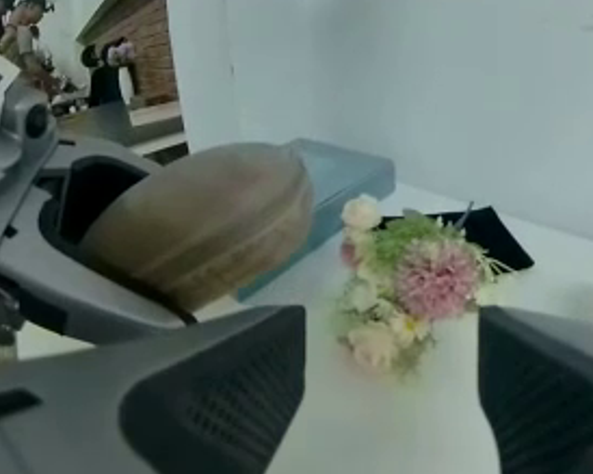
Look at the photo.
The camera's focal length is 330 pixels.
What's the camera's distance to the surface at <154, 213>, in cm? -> Approx. 16 cm
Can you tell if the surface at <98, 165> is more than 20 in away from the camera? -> No
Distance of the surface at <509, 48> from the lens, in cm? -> Approx. 35 cm
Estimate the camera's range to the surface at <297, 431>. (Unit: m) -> Approx. 0.26 m
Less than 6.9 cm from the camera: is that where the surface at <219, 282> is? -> No
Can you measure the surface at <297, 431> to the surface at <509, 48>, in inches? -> Approx. 21 in
